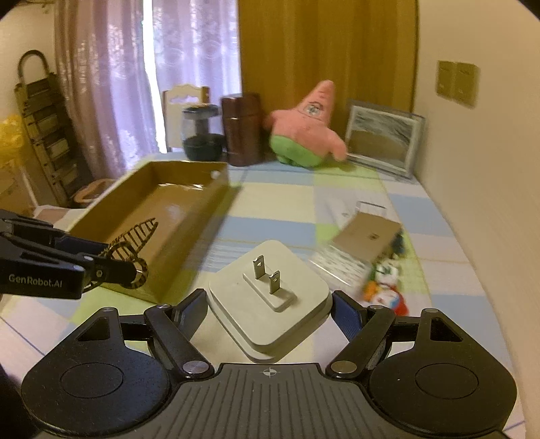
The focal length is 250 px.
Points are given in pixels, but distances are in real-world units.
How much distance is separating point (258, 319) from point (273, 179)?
0.52 meters

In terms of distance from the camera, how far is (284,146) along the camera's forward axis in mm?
609

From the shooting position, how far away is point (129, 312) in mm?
303

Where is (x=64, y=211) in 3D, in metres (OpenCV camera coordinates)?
(-1.118, -0.120, 1.045)

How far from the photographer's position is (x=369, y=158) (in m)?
0.63

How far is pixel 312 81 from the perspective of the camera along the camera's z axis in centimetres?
59.7

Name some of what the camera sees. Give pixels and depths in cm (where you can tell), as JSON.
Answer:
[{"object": "clip", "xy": [135, 243]}, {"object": "white plug adapter", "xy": [270, 297], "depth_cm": 11.8}, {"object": "box", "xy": [189, 209]}]

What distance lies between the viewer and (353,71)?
560mm

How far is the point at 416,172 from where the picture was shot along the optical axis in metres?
0.61

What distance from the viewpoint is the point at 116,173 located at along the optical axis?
183.0cm

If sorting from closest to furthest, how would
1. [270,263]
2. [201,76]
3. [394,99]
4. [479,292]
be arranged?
1. [270,263]
2. [479,292]
3. [394,99]
4. [201,76]

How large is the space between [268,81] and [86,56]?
1.77 m

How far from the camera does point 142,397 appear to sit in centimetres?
4.2

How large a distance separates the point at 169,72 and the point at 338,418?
1.80 meters

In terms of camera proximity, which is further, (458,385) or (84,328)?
(84,328)

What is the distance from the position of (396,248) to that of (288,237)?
180 millimetres

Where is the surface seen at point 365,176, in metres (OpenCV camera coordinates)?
(0.246, -0.146, 0.601)

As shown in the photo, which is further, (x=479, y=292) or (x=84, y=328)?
(x=479, y=292)
